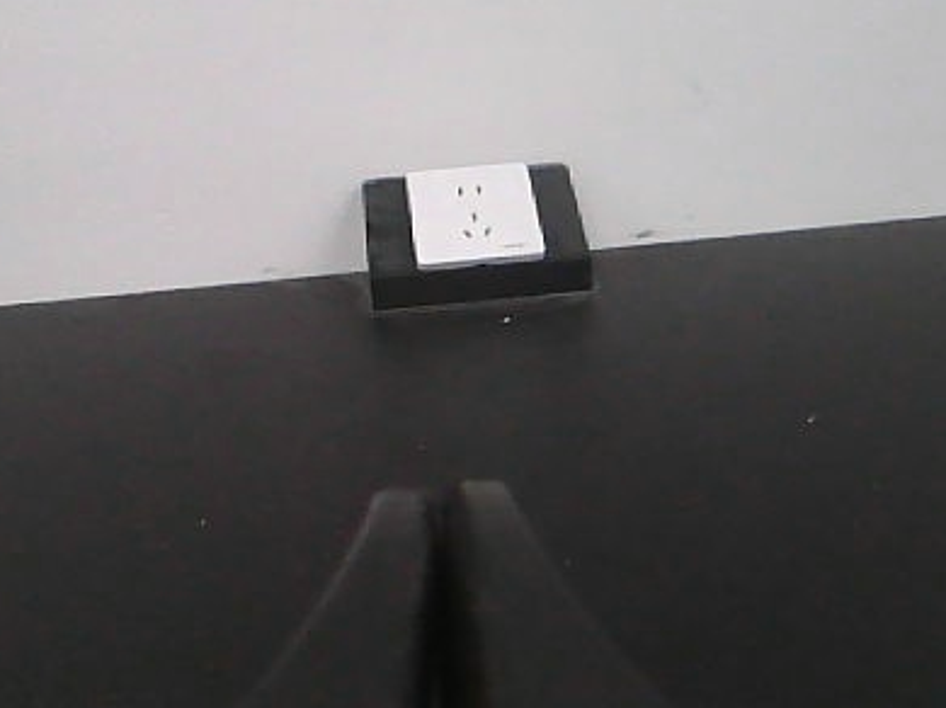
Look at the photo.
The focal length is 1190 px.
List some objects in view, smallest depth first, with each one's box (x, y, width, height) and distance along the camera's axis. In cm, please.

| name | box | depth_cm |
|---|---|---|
| black outlet box | [364, 165, 228, 148] | 77.6 |
| white power outlet | [405, 162, 141, 107] | 80.4 |

